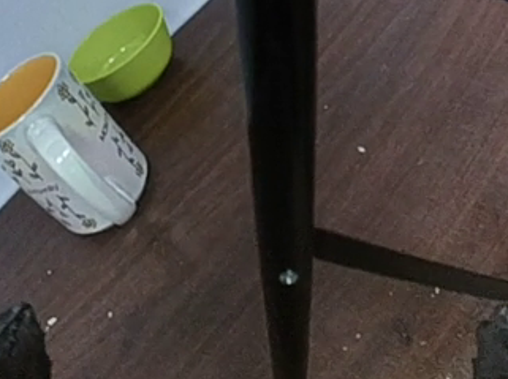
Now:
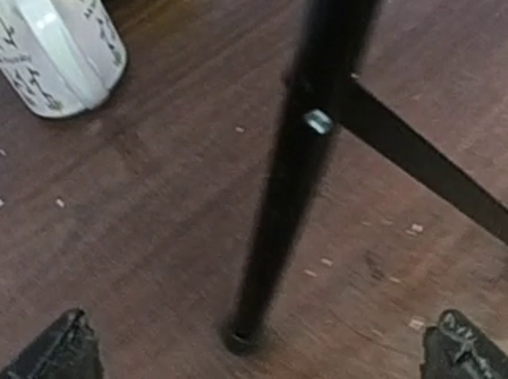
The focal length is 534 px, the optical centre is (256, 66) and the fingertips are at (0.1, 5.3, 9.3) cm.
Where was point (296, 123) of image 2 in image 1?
[271, 278]
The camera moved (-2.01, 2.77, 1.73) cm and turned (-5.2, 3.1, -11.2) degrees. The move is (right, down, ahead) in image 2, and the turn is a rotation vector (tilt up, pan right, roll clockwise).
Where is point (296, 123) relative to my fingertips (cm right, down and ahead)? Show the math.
In image 1: (271, 278)
Lens distortion: too large to triangulate
Depth ~ 10.9 cm
Right of the camera = (x - centre x) * depth / focal length = (296 - 256) * 10.9 / 534 = 0.8 cm
Down from the camera = (y - centre y) * depth / focal length = (123 - 66) * 10.9 / 534 = 1.2 cm
Offset = (right, down, depth) - fingertips = (0.8, 1.2, 10.9) - (0.1, 5.3, 9.3) = (0.7, -4.1, 1.6) cm
Between the fingers? no
